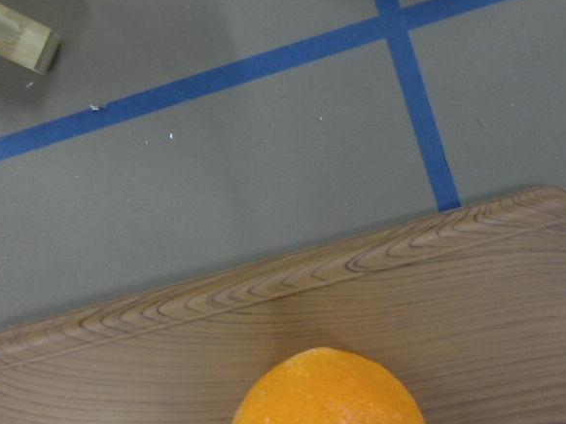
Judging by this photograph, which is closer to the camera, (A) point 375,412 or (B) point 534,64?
(A) point 375,412

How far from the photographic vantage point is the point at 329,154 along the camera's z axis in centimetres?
19.9

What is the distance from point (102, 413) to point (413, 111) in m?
0.186

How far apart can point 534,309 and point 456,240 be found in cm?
4.3

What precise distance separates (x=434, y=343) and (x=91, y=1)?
208 millimetres

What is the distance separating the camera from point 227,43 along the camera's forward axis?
19.8 centimetres

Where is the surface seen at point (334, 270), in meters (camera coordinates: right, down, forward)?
(0.021, 0.024, 0.187)

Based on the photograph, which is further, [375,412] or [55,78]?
[55,78]

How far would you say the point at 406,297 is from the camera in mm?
186

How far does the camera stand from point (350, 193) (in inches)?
7.83

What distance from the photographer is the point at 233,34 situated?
198 millimetres

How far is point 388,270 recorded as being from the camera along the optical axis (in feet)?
0.610

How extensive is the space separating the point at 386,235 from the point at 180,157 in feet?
0.315

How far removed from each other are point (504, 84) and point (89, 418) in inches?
8.99

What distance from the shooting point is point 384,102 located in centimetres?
19.7

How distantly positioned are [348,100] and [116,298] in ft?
0.445

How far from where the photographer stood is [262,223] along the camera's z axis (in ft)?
0.656

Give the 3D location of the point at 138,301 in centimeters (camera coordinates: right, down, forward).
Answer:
(-6.1, 3.8, 19.2)

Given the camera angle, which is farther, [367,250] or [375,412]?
[367,250]

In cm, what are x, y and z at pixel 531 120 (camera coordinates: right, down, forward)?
(10.8, -4.0, 19.6)

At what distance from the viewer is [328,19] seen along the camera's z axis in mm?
197
